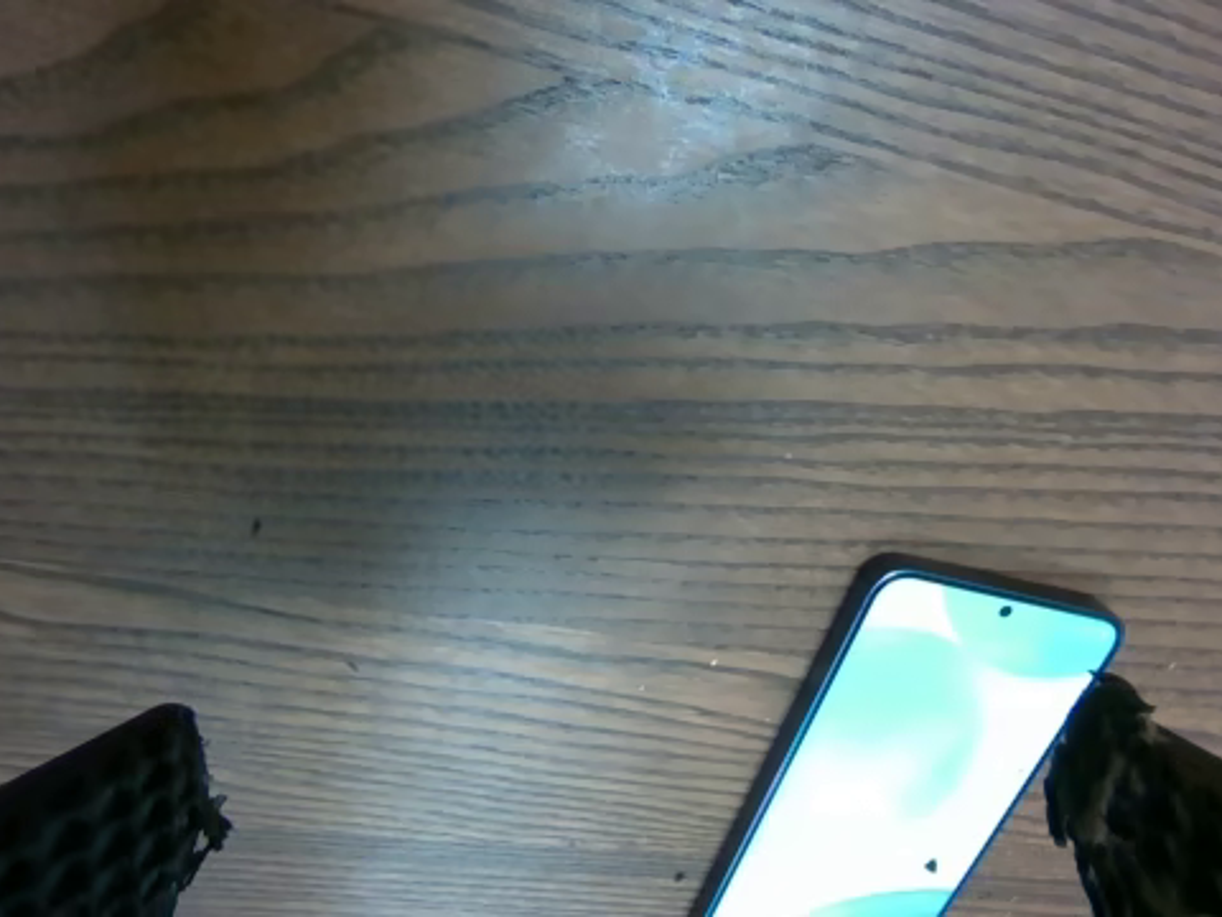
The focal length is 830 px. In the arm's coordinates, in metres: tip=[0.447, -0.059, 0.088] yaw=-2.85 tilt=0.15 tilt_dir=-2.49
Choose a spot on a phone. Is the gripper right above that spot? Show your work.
Phone: pixel (966, 653)
Where the gripper would land: (542, 448)
Error right in the image ≈ 0.107 m
Error up in the image ≈ -0.057 m
Image right, in the arm's axes = (cos(yaw), sin(yaw)) = (cos(-2.85), sin(-2.85)) = (-0.958, -0.287)
Image up, in the arm's axes = (-sin(yaw), cos(yaw)) = (0.287, -0.958)
Move = error right * image right + error up * image up = 0.107 * (-0.958, -0.287) + (-0.057) * (0.287, -0.958) = (-0.119, 0.024) m
New position = tip + move = (0.447, -0.059) + (-0.119, 0.024) = (0.328, -0.035) m
Distance to move = sqrt((-0.119)^2 + 0.024^2) = 0.121 m
Lined up (within 0.02 m)? 0.121 >= 0.02, so no
